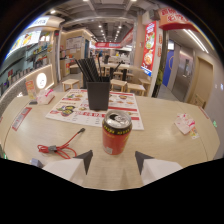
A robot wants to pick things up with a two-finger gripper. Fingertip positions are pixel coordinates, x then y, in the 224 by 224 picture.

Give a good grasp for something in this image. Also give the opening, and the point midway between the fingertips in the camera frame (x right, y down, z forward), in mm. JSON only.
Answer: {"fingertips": [[97, 125], [135, 131]], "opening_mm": 85, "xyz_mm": [10, 36, 190]}

